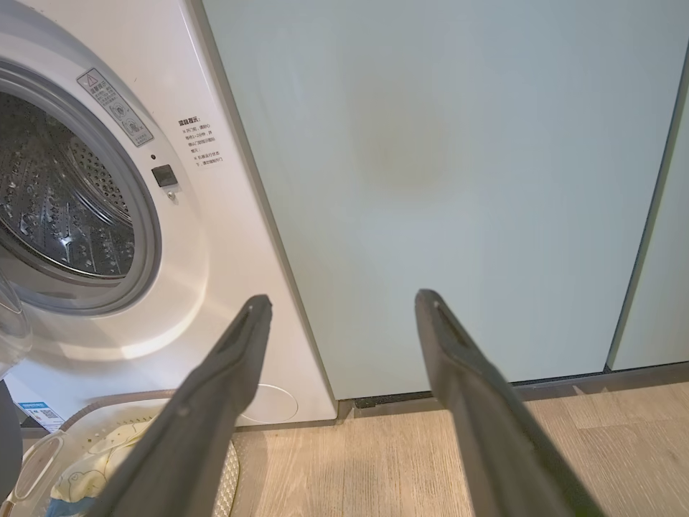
<question>Give the depth of the spot at pixel [115, 297] relative to the camera. Answer in a sentence.</question>
<answer>I'd say 18.6 inches.</answer>
<question>Which has the larger distance to the camera, the spot at pixel [62, 118] or the spot at pixel [473, 326]? Answer in a sentence.</question>
<answer>The spot at pixel [473, 326] is deeper.</answer>
<question>Need depth of the spot at pixel [605, 220] from the camera. Tell me briefly.</question>
<answer>Depth: 14.4 inches.</answer>
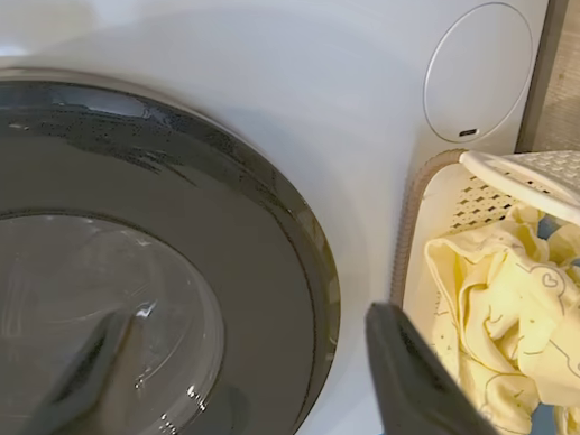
<question>Give the depth of the spot at pixel [562, 344] relative to the camera. Answer in a sentence.</question>
<answer>I'd say 14.6 inches.</answer>
<question>Which has the larger distance to the camera, the spot at pixel [389, 202] or the spot at pixel [86, 30]? Answer in a sentence.</question>
<answer>The spot at pixel [389, 202] is deeper.</answer>
<question>Need depth of the spot at pixel [305, 412] from the camera. Tell me briefly.</question>
<answer>Depth: 19.9 inches.</answer>
